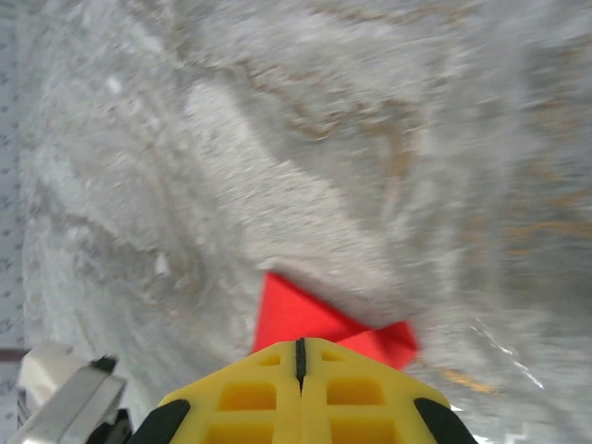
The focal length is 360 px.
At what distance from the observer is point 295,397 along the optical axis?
0.064 meters

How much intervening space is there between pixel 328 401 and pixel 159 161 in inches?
9.36

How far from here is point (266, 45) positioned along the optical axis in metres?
0.185

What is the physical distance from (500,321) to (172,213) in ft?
0.696

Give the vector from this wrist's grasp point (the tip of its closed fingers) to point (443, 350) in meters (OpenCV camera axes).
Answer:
(0.050, 0.009, 0.032)

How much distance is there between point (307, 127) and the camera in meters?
0.167

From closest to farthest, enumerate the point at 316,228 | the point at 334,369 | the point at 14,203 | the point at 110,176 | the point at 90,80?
the point at 334,369, the point at 316,228, the point at 110,176, the point at 90,80, the point at 14,203

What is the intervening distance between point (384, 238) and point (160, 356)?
0.215 m

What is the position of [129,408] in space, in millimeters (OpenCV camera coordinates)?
(-148, 165, 317)

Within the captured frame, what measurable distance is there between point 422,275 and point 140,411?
285 mm

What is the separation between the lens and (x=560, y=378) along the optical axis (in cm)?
10.3

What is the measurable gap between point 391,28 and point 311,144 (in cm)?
5.7

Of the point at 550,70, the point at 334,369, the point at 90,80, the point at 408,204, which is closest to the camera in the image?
the point at 334,369

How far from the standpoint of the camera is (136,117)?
29.5 cm

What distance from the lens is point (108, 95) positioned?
13.19 inches

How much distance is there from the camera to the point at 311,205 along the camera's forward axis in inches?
6.56

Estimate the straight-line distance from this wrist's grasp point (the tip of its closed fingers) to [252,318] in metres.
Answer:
0.109

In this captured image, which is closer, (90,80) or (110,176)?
(110,176)

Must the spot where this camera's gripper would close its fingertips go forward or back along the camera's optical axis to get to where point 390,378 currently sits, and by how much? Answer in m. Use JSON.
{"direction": "back", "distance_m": 0.024}

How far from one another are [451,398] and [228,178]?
153 mm

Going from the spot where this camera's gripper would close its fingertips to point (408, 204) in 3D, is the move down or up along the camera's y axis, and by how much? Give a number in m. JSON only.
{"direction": "up", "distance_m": 0.042}

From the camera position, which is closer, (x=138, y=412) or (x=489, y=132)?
(x=489, y=132)

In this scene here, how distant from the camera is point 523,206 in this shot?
10.8 cm

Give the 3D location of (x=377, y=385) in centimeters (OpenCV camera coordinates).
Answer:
(1.5, 3.1, 6.9)

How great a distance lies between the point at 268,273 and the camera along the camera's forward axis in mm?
186

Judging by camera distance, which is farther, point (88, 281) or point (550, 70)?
point (88, 281)

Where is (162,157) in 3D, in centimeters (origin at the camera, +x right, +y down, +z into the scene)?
(-9.9, -4.8, 26.5)
